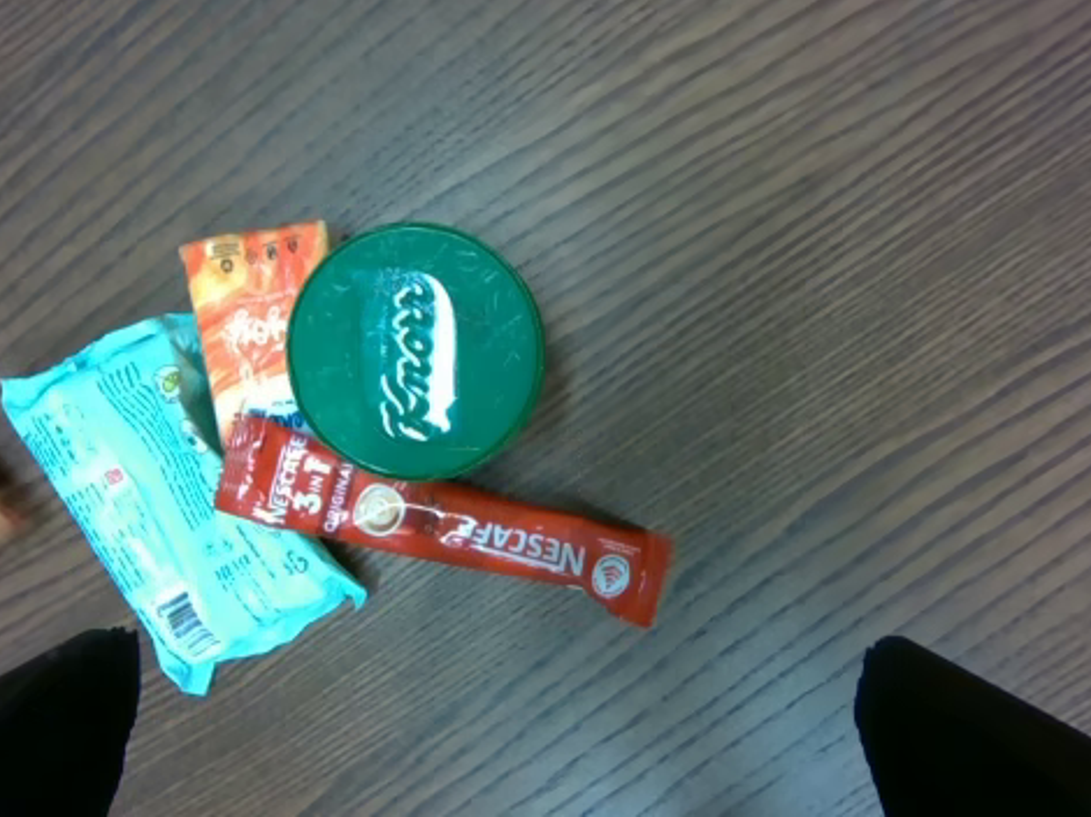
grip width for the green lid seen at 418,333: 7 cm.
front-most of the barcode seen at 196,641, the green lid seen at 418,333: The green lid.
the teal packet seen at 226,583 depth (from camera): 26 cm.
